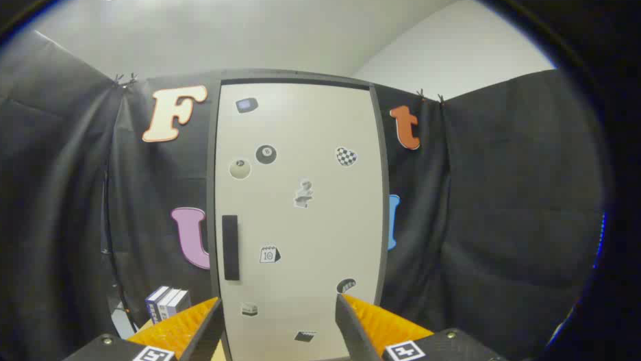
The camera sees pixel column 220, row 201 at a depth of 391 millimeters.
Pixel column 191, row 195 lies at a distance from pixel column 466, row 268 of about 1348 millimeters.
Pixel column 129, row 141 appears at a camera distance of 707 millimeters.
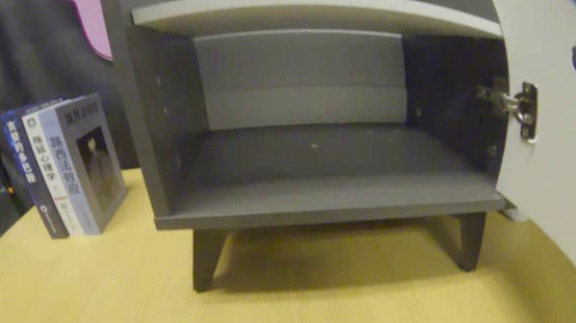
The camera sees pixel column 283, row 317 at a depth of 291 millimeters.
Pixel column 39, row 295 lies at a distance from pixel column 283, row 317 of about 334 millimeters.
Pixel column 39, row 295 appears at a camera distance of 290 millimeters.
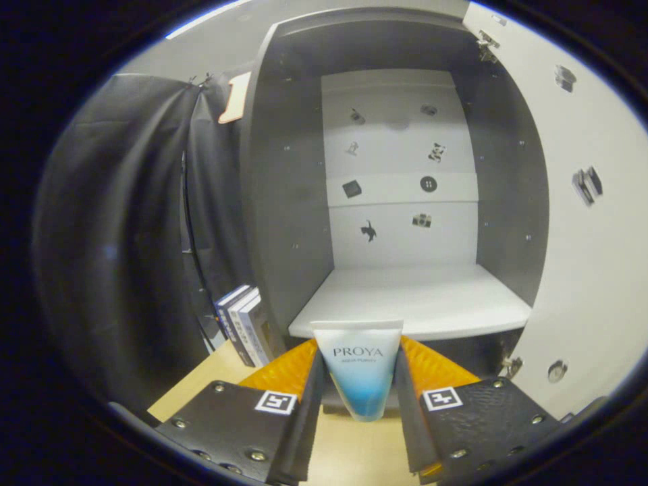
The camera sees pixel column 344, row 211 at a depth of 485 millimeters.
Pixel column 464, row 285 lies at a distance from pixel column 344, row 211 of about 305 millimeters.
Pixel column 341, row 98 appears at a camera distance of 437 millimeters.
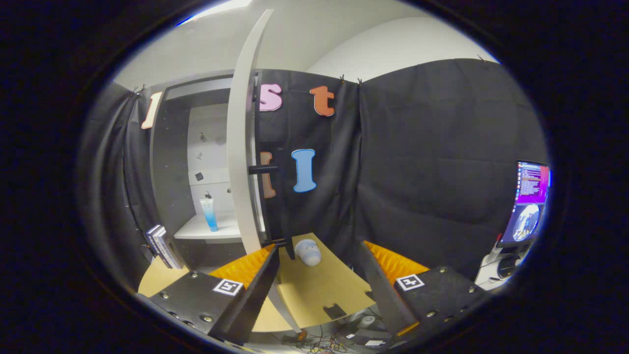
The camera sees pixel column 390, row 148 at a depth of 901 millimeters.
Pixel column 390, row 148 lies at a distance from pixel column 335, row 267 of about 827 millimeters.
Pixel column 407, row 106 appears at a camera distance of 739 millimeters.
